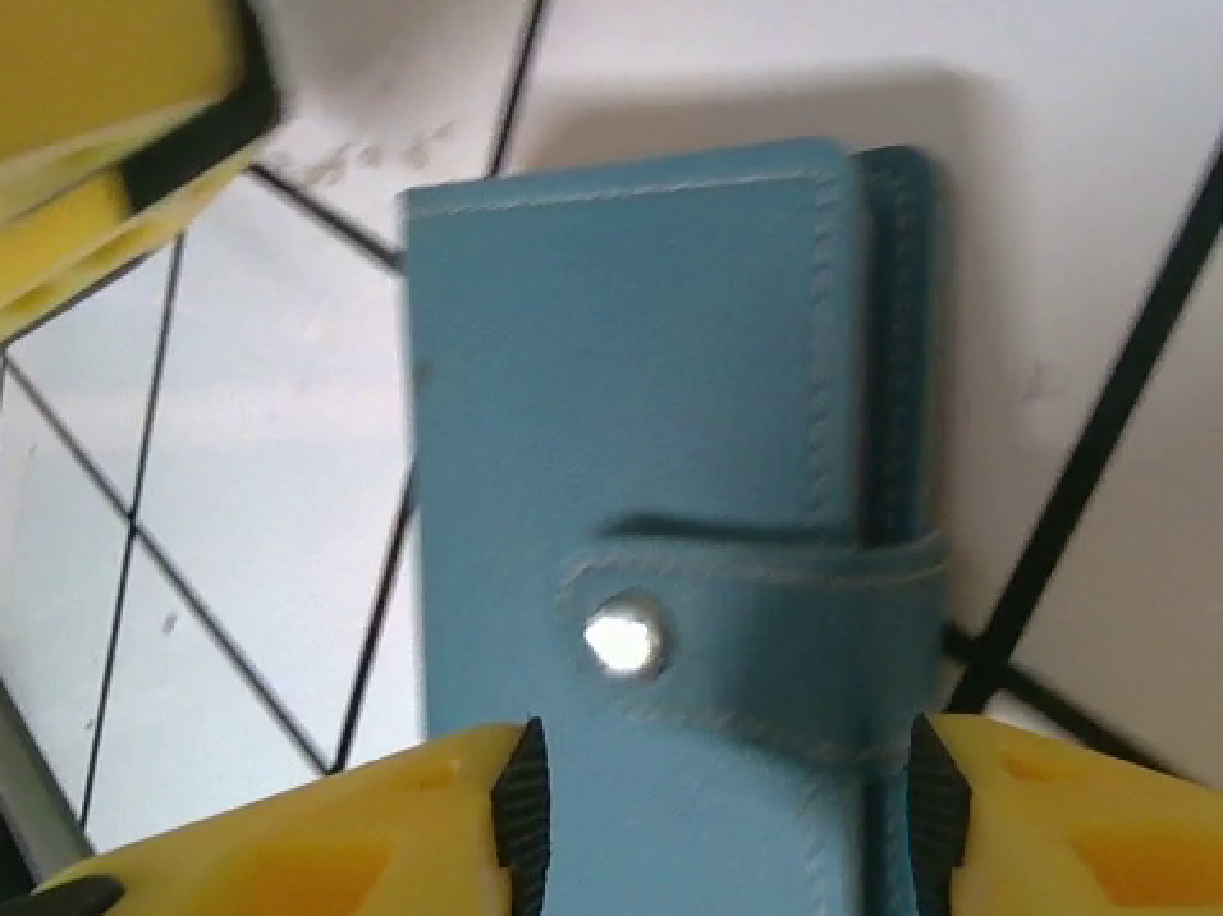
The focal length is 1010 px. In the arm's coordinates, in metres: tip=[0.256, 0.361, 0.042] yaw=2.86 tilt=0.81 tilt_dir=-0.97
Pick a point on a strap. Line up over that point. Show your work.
Strap: at (761, 638)
Going straight down, the gripper lands at: (815, 735)
Gap right in the picture ≈ -0.007 m
Gap up in the picture ≈ 0.009 m
Picture right, in the arm's axes = (cos(yaw), sin(yaw)) = (cos(2.86), sin(2.86)) = (-0.961, 0.278)
Picture up, in the arm's axes = (-sin(yaw), cos(yaw)) = (-0.278, -0.961)
Move = gap right × picture right + gap up × picture up = -0.007 × (-0.961, 0.278) + 0.009 × (-0.278, -0.961) = (0.004, -0.011) m
New position = tip + move = (0.256, 0.361) + (0.004, -0.011) = (0.260, 0.350) m
Length of the move = √(0.004² + (-0.011)²) = 0.012 m
Lined up to begin with (within 0.02 m)? 0.012 < 0.02, so yes
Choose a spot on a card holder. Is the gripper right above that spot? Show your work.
Card holder: at (630, 392)
Going straight down, the gripper lands at: (815, 735)
Gap right in the picture ≈ -0.022 m
Gap up in the picture ≈ 0.036 m
Picture right, in the arm's axes = (cos(yaw), sin(yaw)) = (cos(2.86), sin(2.86)) = (-0.961, 0.278)
Picture up, in the arm's axes = (-sin(yaw), cos(yaw)) = (-0.278, -0.961)
Move = gap right × picture right + gap up × picture up = -0.022 × (-0.961, 0.278) + 0.036 × (-0.278, -0.961) = (0.011, -0.041) m
New position = tip + move = (0.256, 0.361) + (0.011, -0.041) = (0.267, 0.320) m
Length of the move = √(0.011² + (-0.041)²) = 0.042 m
Lined up (within 0.02 m)? 0.042 ≥ 0.02, so no
